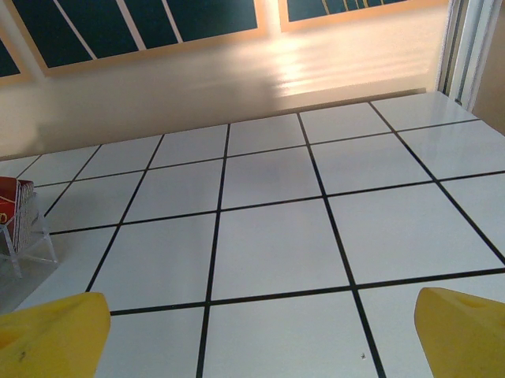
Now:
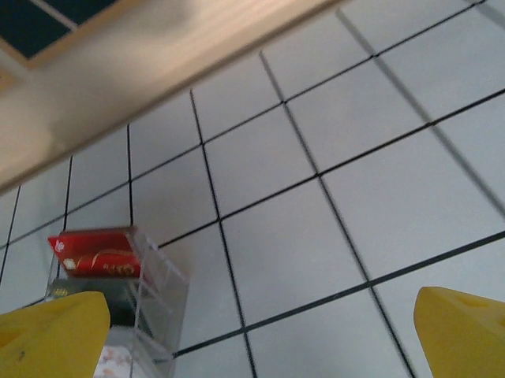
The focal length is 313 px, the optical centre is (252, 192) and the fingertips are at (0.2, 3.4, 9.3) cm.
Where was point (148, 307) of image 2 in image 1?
out of view
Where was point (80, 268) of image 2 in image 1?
out of view
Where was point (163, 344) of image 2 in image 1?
out of view
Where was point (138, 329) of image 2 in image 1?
out of view
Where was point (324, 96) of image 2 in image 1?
[263, 161]
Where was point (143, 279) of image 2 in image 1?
[7, 226]
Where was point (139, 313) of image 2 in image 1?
out of view
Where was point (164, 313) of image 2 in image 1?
[11, 277]
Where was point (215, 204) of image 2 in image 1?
[125, 212]
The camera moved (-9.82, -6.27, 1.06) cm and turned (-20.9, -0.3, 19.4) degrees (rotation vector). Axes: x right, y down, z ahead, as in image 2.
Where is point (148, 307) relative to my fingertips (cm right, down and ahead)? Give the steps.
Same point in image 1: out of view, so can't triangulate
Depth by eye ≈ 23.5 cm
Right of the camera = (x - centre x) * depth / focal length = (148 - 252) * 23.5 / 313 = -7.8 cm
Down from the camera = (y - centre y) * depth / focal length = (307 - 192) * 23.5 / 313 = 8.6 cm
Offset = (right, down, depth) - fingertips = (-7.8, 8.6, 23.5) - (0.2, 3.4, 9.3) = (-8.0, 5.2, 14.2) cm
Between the fingers? no
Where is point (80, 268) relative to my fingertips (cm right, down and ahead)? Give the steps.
Same point in image 1: out of view, so can't triangulate
Depth by eye ≈ 25.3 cm
Right of the camera ≈ -14.1 cm
Down from the camera ≈ 6.2 cm
Offset = (right, down, depth) - fingertips = (-14.1, 6.2, 25.3) - (0.2, 3.4, 9.3) = (-14.3, 2.8, 16.0) cm
Between the fingers? no
